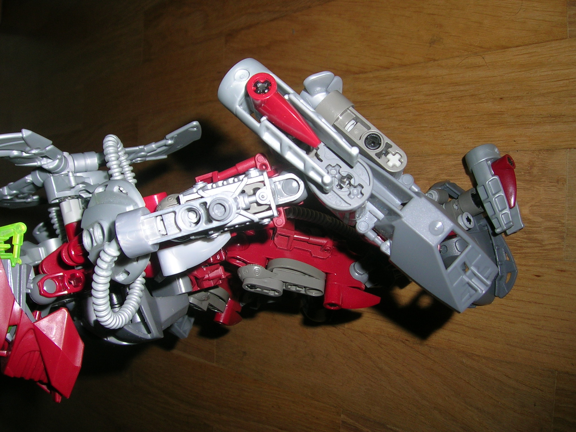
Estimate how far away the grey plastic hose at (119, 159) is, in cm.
23.8
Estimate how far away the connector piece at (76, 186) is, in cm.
22.9
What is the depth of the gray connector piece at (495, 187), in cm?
25.7
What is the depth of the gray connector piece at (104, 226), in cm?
17.4
